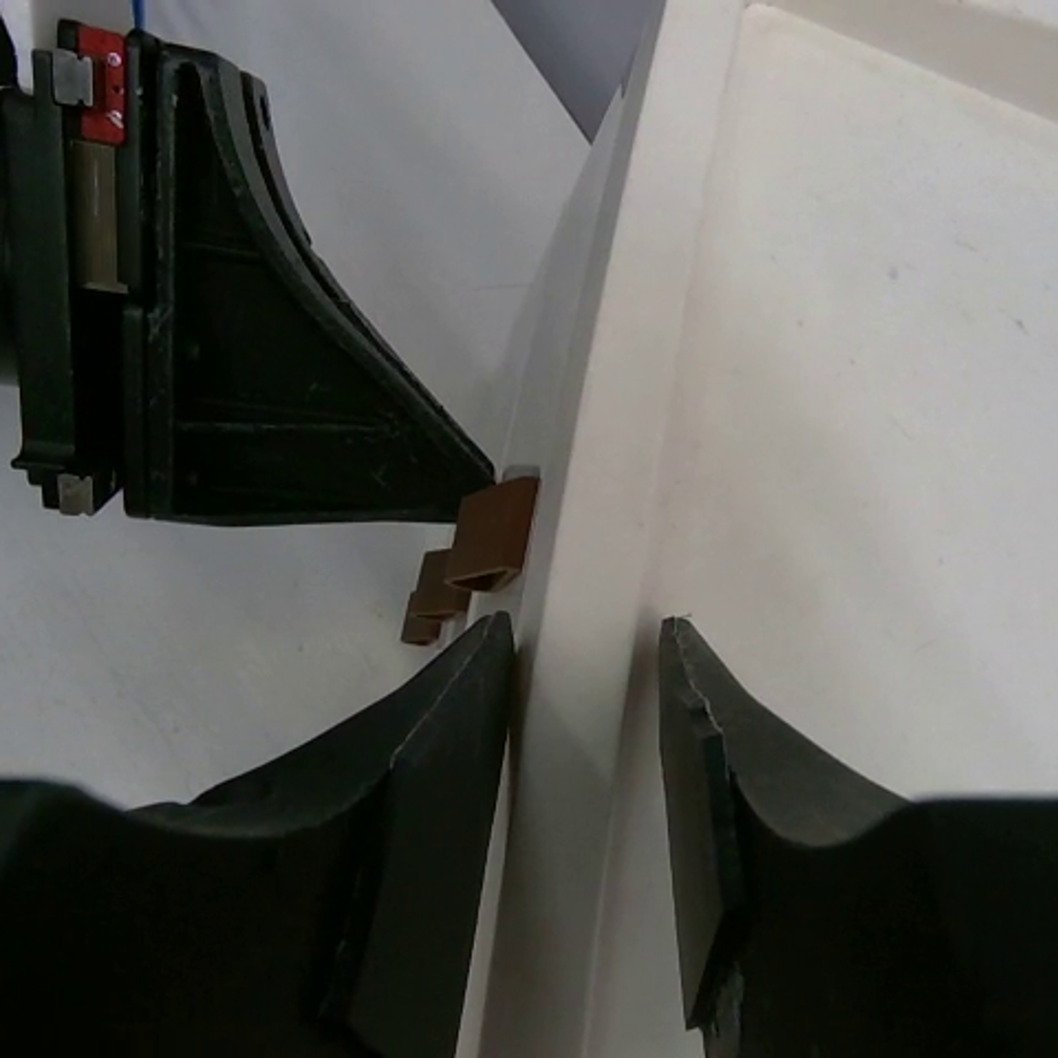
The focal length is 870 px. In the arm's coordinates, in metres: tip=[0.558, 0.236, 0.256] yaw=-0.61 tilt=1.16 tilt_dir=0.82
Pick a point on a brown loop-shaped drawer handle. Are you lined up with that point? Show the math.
Brown loop-shaped drawer handle: pixel (492, 525)
Spot straight below the gripper: (583, 638)
Gap right in the image ≈ -0.012 m
Gap up in the image ≈ 0.026 m
Image right, in the arm's axes = (cos(yaw), sin(yaw)) = (cos(-0.61), sin(-0.61)) = (0.820, -0.573)
Image up, in the arm's axes = (-sin(yaw), cos(yaw)) = (0.573, 0.820)
Move = gap right * image right + gap up * image up = -0.012 * (0.820, -0.573) + 0.026 * (0.573, 0.820) = (0.005, 0.028) m
New position = tip + move = (0.558, 0.236) + (0.005, 0.028) = (0.563, 0.264) m
Length of the move = sqrt(0.005^2 + 0.028^2) = 0.028 m
Lined up (within 0.02 m)? 0.028 >= 0.02, so no
